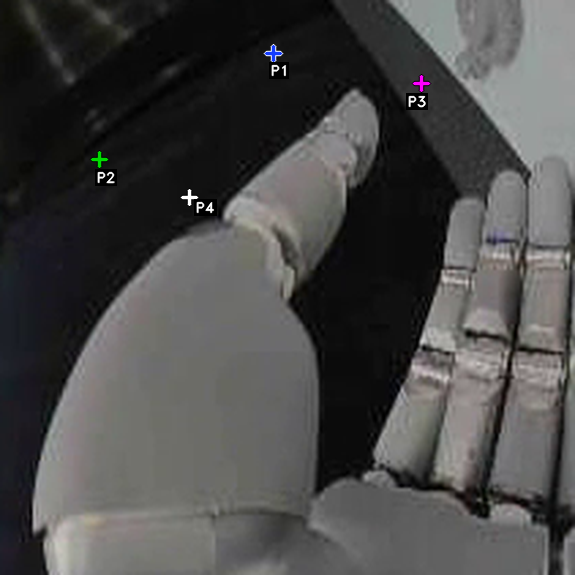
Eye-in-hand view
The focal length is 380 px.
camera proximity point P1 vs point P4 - point P4
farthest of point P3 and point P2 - point P2
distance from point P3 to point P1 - 136 cm
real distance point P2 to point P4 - 55 cm
